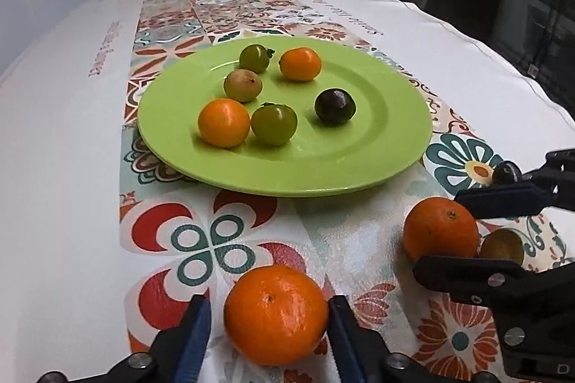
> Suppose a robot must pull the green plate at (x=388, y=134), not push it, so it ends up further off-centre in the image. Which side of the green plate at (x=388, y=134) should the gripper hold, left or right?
Right
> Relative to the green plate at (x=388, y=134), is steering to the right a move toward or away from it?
Toward
